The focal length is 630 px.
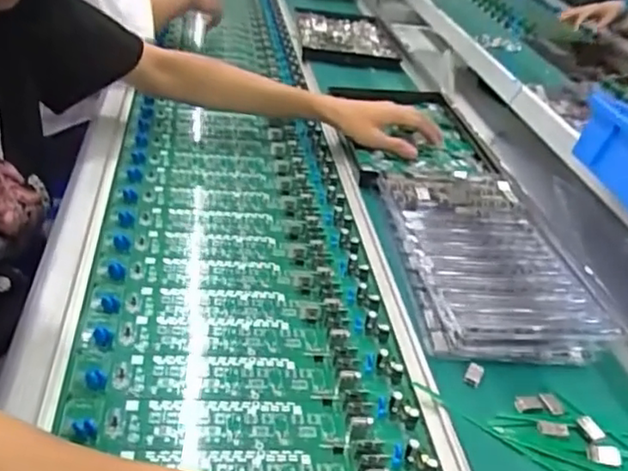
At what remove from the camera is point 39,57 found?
0.827 meters

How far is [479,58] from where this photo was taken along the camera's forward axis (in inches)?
54.62

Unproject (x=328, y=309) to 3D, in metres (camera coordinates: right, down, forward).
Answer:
(0.013, 0.069, 0.590)

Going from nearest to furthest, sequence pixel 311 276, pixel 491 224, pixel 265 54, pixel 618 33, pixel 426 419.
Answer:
1. pixel 426 419
2. pixel 311 276
3. pixel 491 224
4. pixel 265 54
5. pixel 618 33

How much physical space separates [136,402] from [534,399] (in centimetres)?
32.8

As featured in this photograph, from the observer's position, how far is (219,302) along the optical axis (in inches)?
23.85

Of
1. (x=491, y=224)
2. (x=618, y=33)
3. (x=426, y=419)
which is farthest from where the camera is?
(x=618, y=33)

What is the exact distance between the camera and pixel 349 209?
0.770 metres

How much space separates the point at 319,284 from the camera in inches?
24.88

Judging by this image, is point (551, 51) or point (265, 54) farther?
point (551, 51)

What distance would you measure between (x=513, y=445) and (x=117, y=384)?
1.039ft

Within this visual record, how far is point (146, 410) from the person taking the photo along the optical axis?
48.5cm

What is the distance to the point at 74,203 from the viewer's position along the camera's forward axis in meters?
0.669

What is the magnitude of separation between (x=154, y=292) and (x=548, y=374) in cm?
36.6

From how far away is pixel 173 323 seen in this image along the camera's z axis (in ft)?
1.868

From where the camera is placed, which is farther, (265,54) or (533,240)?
(265,54)

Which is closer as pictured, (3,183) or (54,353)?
(54,353)

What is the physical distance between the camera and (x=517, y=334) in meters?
0.565

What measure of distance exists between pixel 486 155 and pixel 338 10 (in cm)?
72.4

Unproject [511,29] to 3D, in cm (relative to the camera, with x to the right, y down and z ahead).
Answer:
(50.5, -52.8, 165.5)

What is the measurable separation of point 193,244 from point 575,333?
382mm

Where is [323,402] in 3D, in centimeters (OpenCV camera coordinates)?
(0.8, 13.7, 52.1)

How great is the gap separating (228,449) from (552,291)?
35.7 cm
